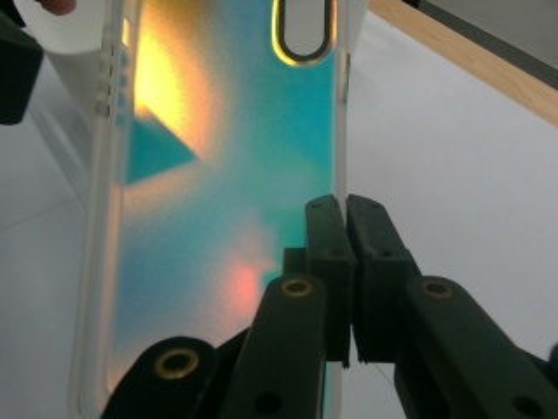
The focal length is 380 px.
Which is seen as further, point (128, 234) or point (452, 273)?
point (452, 273)

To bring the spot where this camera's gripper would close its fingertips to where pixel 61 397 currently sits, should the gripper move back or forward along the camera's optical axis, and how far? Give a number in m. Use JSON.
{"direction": "forward", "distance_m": 0.098}

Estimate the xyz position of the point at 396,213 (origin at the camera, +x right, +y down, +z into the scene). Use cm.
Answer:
(9.1, 0.3, 28.6)

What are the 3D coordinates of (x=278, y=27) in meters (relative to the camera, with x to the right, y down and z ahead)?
(0.000, -0.050, 0.103)

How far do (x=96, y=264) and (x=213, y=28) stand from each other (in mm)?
69

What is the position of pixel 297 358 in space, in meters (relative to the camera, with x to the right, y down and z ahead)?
(0.003, 0.020, 0.052)

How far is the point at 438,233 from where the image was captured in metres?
0.276

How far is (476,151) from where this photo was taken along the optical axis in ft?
1.078

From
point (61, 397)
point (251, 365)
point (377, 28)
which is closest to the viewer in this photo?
point (251, 365)

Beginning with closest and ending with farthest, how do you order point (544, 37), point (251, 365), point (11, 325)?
point (251, 365) → point (11, 325) → point (544, 37)

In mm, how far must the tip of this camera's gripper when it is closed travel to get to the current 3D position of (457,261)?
189

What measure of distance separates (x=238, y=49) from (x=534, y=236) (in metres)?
0.276

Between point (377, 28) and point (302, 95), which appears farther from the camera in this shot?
point (377, 28)

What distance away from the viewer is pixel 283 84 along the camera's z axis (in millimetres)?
103

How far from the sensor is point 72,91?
26.1 cm

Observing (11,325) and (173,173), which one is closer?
(173,173)

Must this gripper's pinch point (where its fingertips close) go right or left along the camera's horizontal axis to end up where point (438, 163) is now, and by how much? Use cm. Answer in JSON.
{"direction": "right", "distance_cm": 12.1}

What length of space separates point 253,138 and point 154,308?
50 millimetres

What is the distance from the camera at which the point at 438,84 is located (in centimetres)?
38.5

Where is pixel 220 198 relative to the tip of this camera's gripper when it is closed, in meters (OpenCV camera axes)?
(-0.032, -0.011, -0.011)

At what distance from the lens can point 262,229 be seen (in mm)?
100

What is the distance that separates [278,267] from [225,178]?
0.089 feet

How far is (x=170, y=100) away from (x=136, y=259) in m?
0.042

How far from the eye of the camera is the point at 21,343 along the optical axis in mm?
226

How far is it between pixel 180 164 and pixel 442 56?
41.2cm

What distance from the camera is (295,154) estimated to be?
4.00 inches

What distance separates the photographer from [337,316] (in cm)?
7.3
